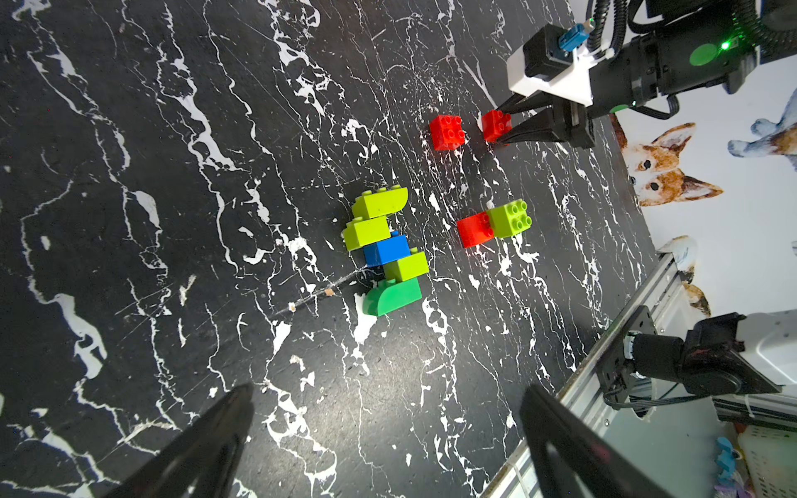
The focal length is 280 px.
Quick one: lateral offset from the jaws to the lime brick at <510, 220>? Tell me briefly.

Best guess: 12.5 cm to the right.

Work out how far the lime brick at <510, 220> is from the camera's viewpoint. Tell me briefly.

About 28.6 cm.

Is the blue block at <388, 250> within a radius of 30 cm around the gripper fingertips? Yes or no?

Yes.

